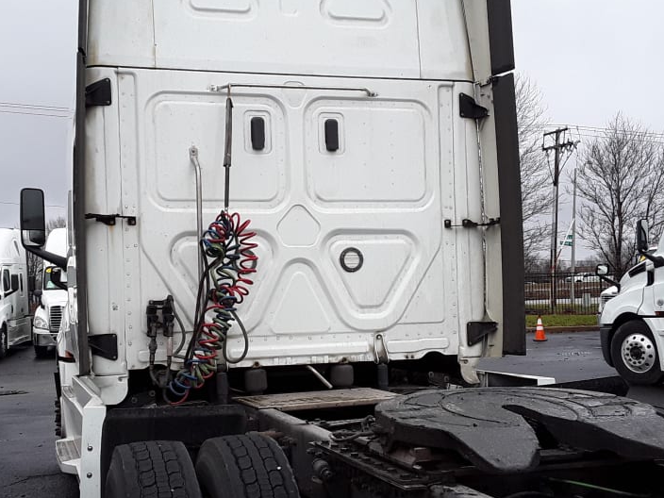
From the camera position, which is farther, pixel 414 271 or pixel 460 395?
pixel 414 271

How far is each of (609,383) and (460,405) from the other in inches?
62.9

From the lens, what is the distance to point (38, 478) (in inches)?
284

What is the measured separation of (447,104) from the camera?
485 centimetres

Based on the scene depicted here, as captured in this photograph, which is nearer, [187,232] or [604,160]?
[187,232]

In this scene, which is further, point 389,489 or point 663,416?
point 663,416

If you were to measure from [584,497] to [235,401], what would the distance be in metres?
1.96

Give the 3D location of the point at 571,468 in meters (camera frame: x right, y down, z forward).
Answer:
(0.79, 0.73, 2.74)

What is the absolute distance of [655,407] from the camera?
10.7 ft

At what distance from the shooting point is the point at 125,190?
4235 millimetres

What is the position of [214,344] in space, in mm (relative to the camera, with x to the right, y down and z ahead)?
(-615, 501, 4242)

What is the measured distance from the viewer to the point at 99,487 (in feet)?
11.8

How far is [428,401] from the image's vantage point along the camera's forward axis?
9.91 feet

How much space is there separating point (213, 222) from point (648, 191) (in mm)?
33714

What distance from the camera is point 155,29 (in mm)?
4371

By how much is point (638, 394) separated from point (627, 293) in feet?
4.87

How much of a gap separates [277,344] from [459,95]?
179 cm

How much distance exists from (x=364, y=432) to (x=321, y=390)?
5.11 ft

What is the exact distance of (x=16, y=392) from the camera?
13.4 meters

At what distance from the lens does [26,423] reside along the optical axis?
10306mm

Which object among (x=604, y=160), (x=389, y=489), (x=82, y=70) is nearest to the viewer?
(x=389, y=489)

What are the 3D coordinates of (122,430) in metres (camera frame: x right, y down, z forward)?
(-1.04, 0.90, 3.95)

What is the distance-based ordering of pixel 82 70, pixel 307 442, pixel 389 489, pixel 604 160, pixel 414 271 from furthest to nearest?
pixel 604 160 > pixel 414 271 > pixel 82 70 > pixel 307 442 > pixel 389 489
